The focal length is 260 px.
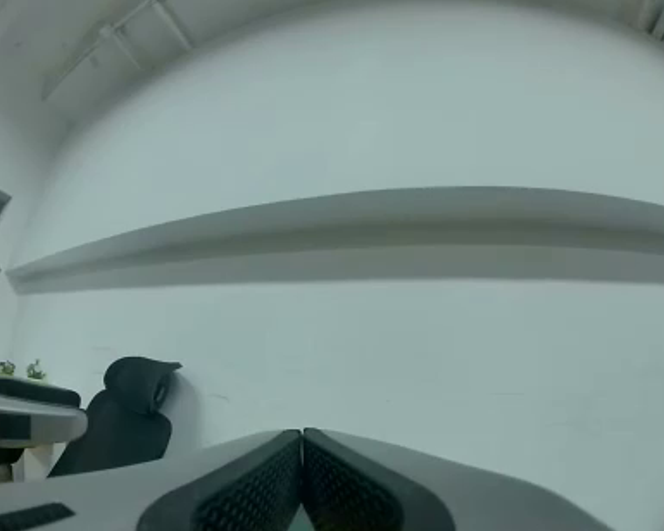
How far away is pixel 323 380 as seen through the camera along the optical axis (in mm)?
600

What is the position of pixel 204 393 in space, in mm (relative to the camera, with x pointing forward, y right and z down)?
(643, -369, 370)

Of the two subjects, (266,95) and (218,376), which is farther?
(266,95)

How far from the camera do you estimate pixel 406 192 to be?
0.591m

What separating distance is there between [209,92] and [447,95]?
39.41 inches

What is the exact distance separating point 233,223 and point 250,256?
0.118 m

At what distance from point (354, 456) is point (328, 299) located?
607 millimetres

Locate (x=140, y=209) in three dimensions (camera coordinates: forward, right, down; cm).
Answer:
(79.3, -67.6, -22.1)

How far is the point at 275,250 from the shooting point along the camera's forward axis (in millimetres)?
780

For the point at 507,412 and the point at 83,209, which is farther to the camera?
the point at 83,209

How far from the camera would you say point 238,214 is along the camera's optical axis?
27.25 inches

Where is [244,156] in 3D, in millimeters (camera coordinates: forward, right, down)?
(752, -261, -341)

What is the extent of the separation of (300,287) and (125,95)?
2.262 m

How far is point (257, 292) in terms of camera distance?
2.418 feet

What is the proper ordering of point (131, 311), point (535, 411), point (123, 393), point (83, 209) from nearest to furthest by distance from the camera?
point (535, 411), point (123, 393), point (131, 311), point (83, 209)

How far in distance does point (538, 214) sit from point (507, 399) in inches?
18.48

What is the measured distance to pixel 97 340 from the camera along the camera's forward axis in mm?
821

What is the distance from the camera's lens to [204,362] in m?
0.682

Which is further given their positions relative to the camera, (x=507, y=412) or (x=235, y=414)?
(x=235, y=414)

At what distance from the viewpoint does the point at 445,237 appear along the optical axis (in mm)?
687

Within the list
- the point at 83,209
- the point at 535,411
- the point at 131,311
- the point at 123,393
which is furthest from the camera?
the point at 83,209

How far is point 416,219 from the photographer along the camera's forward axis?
0.694 meters

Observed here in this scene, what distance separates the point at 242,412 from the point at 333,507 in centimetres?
65.6
